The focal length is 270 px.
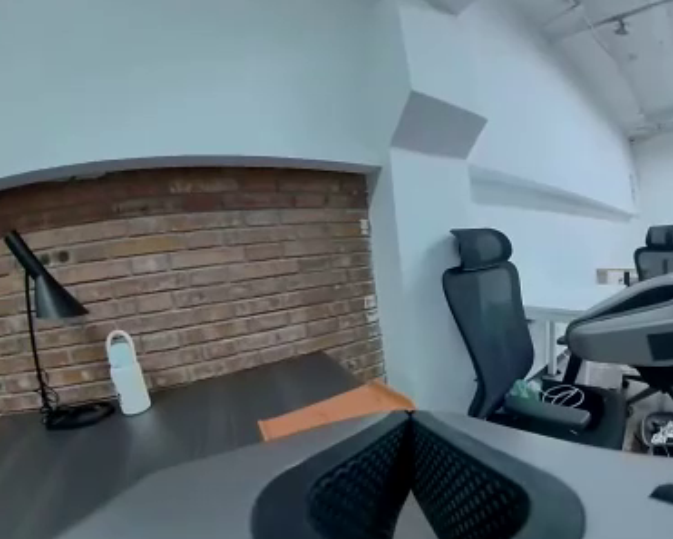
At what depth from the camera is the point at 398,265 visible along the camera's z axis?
100.0 cm

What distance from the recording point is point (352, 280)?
1.133 metres

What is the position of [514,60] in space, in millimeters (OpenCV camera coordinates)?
(1279, -1705, 1544)

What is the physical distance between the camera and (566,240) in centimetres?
196.2

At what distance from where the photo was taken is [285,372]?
88.9 cm

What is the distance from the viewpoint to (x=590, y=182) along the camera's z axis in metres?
2.041

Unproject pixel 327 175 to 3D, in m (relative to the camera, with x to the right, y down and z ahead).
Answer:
(-0.046, -0.378, 1.095)

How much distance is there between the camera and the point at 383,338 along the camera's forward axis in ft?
3.837

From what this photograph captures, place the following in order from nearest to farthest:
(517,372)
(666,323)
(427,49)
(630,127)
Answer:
(666,323)
(427,49)
(517,372)
(630,127)

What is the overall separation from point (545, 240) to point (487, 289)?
139.6 cm

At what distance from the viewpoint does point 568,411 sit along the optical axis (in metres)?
0.503

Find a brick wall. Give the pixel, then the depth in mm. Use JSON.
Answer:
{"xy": [204, 267], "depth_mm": 931}

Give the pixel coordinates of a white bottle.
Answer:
(126, 372)

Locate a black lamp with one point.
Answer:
(58, 300)

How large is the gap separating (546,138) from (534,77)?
61.2cm

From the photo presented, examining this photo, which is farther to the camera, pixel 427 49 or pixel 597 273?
pixel 597 273

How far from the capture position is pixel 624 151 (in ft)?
9.832

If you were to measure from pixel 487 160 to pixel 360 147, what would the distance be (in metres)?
0.830

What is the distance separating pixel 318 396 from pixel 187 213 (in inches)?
28.07

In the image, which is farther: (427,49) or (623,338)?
(427,49)
